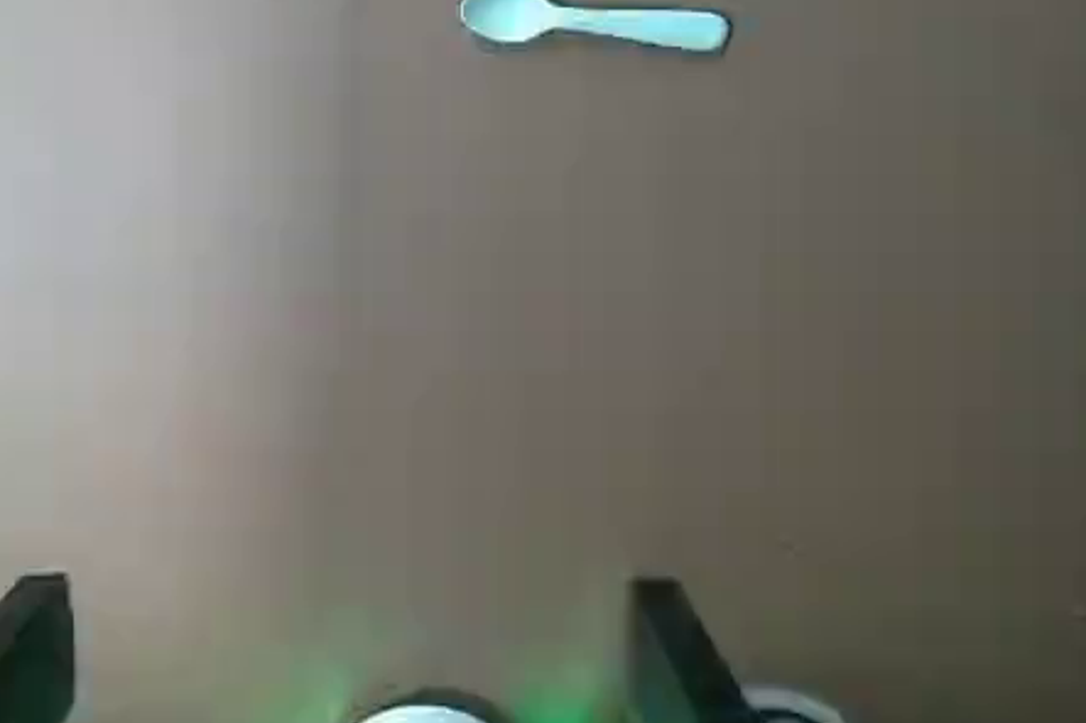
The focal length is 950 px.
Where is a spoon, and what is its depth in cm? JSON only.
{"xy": [508, 13], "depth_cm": 56.8}
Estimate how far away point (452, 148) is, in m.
0.59
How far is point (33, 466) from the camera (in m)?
0.66
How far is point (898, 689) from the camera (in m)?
0.69
